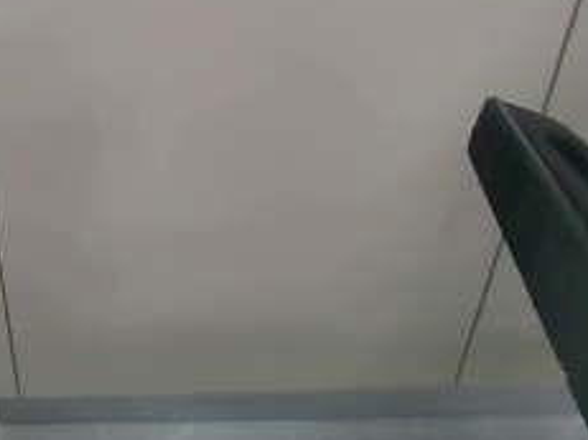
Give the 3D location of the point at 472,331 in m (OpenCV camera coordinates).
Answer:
(0.147, 0.095, 0.769)

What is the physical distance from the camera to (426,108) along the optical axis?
0.593 metres

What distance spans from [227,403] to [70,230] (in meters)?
0.307

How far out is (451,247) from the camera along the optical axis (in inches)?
27.13

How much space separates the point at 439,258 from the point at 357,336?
10.5 cm

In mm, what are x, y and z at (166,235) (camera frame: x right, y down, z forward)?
(-97, 12, 629)

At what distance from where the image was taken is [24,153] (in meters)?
0.552

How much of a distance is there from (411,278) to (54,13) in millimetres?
364

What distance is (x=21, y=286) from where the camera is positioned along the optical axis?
0.640 metres

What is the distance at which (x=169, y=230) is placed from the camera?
627 mm

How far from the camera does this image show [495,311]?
75.7cm

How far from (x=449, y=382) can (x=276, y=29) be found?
41.1cm

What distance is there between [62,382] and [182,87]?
0.328 m

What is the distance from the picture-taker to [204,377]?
29.66 inches

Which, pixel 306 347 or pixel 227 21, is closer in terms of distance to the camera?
pixel 227 21

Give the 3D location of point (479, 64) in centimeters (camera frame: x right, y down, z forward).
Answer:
(11.8, -10.3, 57.8)

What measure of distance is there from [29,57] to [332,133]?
8.50 inches

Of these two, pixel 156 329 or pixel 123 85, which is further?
pixel 156 329

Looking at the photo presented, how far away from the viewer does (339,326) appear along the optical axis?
2.406 feet

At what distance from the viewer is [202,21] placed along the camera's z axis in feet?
1.681
